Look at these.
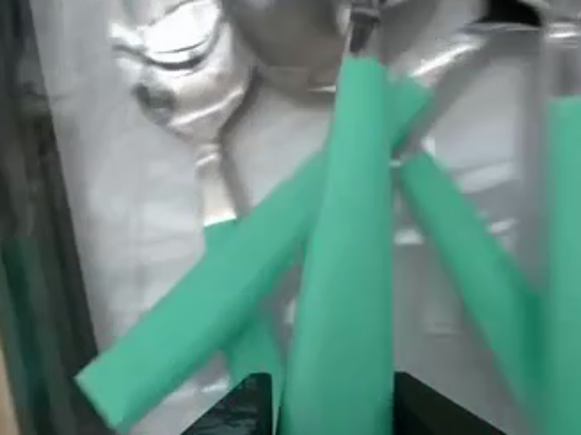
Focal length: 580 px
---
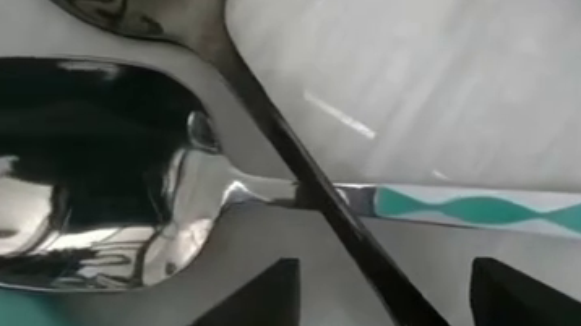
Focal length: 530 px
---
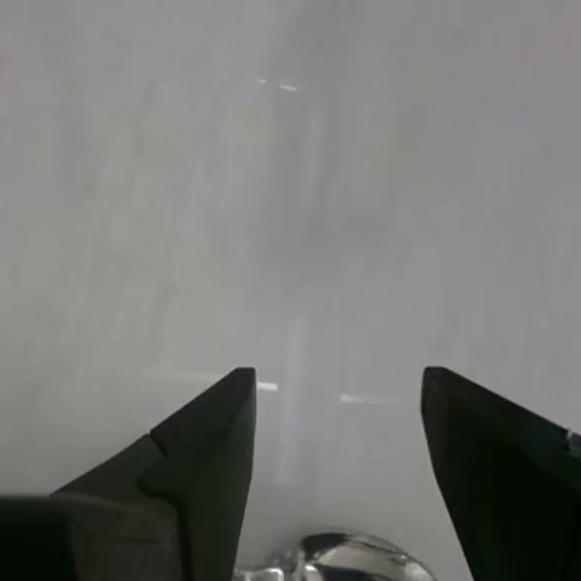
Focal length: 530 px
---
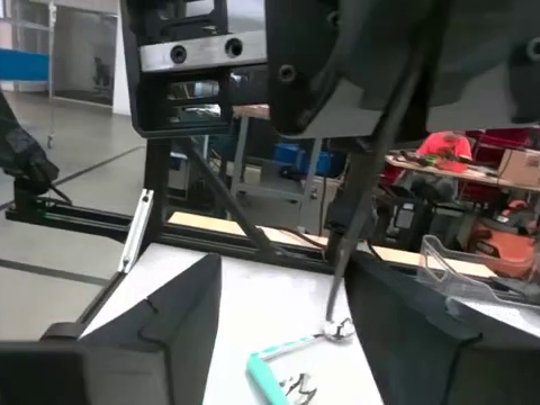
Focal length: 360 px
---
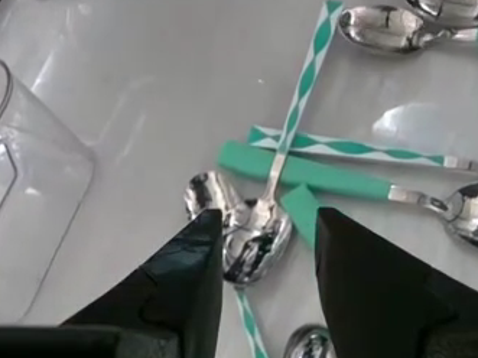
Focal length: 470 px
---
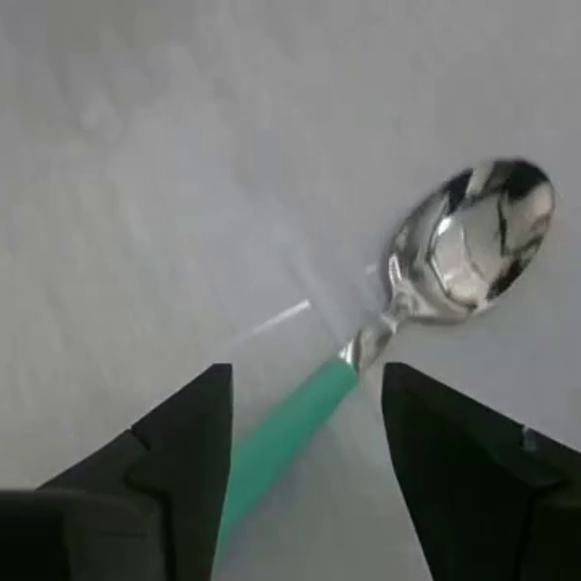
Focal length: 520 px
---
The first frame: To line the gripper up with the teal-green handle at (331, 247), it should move 0.1 cm right and 2.9 cm up.
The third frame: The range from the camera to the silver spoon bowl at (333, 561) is 18.1 cm.
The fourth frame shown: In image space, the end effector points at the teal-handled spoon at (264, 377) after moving down.
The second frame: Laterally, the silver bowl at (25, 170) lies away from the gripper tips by 5.9 cm left.
